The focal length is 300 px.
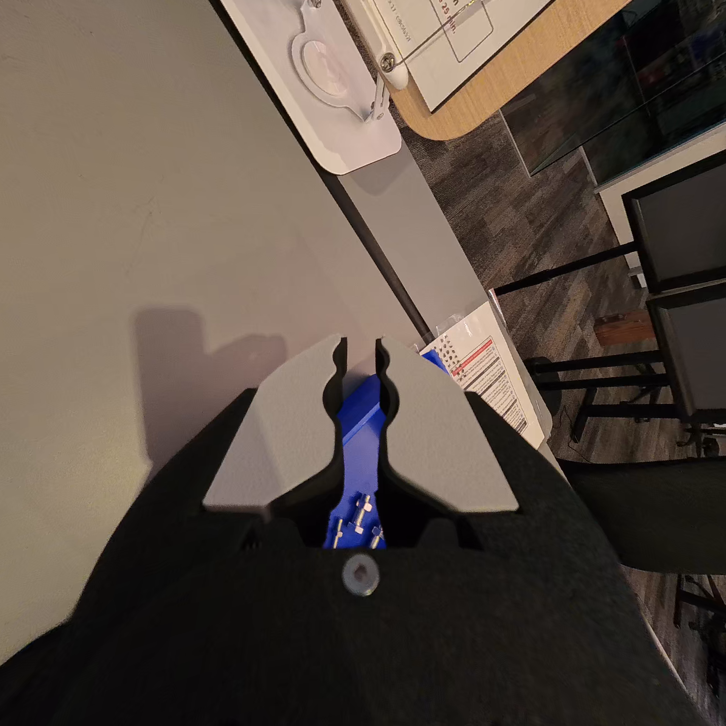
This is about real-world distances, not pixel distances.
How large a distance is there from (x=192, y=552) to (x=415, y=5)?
359 millimetres

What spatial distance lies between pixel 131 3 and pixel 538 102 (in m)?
3.362

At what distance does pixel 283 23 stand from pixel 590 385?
189.9 centimetres

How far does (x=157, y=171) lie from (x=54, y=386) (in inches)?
7.74

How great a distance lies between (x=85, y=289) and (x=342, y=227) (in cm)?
25.8

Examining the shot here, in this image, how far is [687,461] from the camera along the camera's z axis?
2.300ft

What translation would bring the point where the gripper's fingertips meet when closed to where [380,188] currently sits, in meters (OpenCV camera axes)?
(0.025, -0.227, 0.271)

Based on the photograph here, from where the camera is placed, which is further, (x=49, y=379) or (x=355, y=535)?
(x=355, y=535)

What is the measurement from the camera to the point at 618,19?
13.038ft

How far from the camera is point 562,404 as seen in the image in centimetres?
208.1

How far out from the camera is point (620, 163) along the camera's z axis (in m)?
3.405

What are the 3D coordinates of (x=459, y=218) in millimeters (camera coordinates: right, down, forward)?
(543, -813, 1712)

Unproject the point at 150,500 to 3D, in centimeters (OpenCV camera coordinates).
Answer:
(-4.4, 2.8, 6.3)

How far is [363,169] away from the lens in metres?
0.401

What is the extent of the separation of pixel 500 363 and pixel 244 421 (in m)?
0.512

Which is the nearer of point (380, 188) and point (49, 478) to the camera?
point (49, 478)

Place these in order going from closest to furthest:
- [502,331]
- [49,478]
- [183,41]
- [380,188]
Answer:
1. [49,478]
2. [183,41]
3. [380,188]
4. [502,331]

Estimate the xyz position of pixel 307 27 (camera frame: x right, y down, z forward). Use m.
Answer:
(-0.066, -0.405, 0.367)

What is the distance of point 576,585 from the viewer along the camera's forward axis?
0.051 meters

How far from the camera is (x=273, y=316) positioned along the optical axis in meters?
0.313

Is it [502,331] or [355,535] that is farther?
[502,331]

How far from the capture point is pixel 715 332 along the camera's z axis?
51.6 centimetres

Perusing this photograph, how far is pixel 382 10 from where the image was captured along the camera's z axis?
23.7 centimetres

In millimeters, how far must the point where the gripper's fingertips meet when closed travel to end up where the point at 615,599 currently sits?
113

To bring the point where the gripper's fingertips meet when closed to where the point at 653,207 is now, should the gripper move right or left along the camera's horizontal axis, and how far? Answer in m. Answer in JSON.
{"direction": "right", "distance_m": 0.643}

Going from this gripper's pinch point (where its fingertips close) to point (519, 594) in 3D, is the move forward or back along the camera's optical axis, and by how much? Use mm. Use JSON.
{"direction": "back", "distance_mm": 96}

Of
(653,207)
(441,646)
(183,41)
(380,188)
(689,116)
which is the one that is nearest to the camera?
(441,646)
